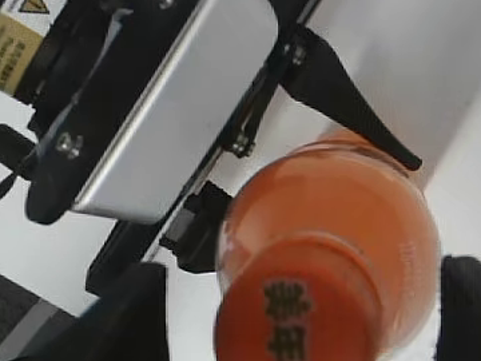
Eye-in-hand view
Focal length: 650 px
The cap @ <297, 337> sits 10 mm from the gripper's fingertips.
